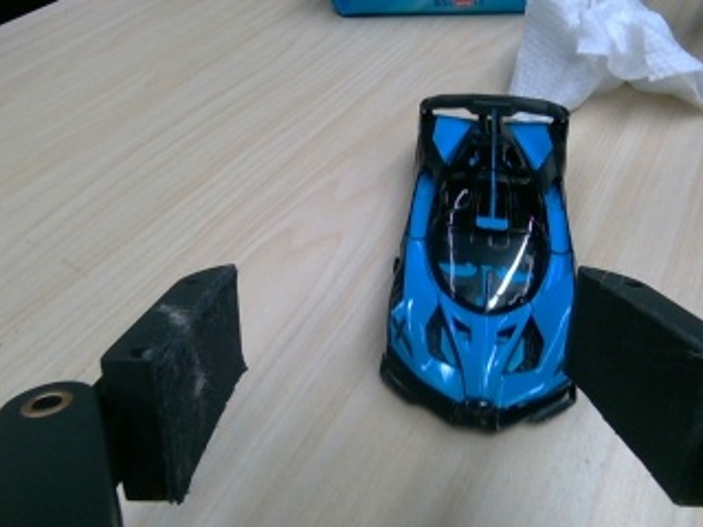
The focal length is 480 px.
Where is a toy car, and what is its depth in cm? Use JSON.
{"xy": [480, 304], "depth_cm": 16.6}
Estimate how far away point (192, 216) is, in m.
0.232
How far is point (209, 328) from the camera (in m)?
0.083
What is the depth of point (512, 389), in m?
0.153
